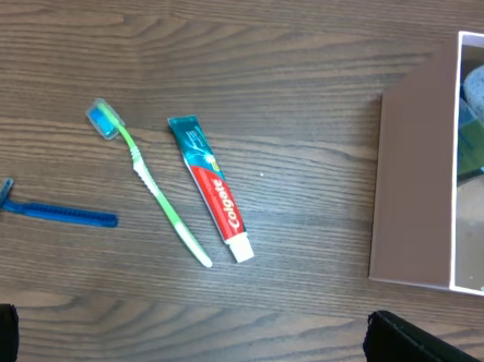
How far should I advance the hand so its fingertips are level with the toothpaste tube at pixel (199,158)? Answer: 233 mm
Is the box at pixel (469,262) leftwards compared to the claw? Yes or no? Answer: No
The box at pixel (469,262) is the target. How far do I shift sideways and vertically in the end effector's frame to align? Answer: 254 mm to the right; 124 mm down
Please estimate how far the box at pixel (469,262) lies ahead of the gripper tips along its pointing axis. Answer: 195 mm
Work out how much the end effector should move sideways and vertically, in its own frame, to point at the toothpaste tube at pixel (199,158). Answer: 5 mm to the right; 38 mm down
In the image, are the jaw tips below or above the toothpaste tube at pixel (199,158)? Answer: Below
